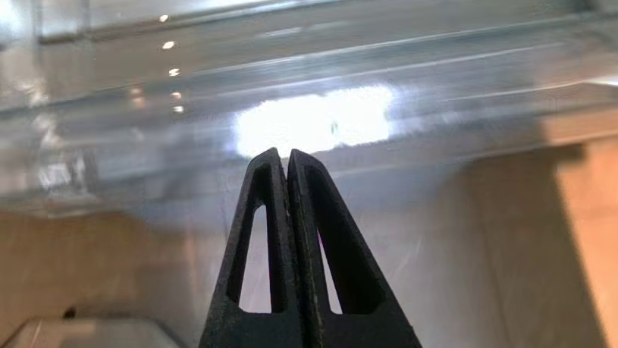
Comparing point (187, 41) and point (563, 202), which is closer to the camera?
point (187, 41)

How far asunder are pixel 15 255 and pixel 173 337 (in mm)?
452

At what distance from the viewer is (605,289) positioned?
3.785ft

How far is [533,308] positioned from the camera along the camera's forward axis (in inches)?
44.94

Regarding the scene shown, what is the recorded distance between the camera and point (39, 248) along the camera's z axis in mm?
1130

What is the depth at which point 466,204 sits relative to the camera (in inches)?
47.08

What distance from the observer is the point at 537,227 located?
1.185 metres

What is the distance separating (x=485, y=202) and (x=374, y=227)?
10.41 inches

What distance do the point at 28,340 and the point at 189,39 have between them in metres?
0.860

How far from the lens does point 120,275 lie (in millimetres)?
1125

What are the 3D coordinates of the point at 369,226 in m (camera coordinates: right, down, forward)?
(0.134, 0.123, 1.174)

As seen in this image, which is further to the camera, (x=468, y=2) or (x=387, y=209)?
(x=387, y=209)

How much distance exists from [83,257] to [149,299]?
0.644 ft

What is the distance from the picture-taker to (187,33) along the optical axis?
1.450ft

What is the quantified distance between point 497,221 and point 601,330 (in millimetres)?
307

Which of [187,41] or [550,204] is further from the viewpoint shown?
[550,204]

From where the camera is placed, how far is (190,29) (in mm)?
443

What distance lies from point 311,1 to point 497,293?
0.914 m

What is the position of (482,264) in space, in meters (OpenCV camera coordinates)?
(0.384, 0.206, 1.162)

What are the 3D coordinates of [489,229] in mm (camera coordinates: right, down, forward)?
(405, 127, 1182)

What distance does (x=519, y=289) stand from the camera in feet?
3.773
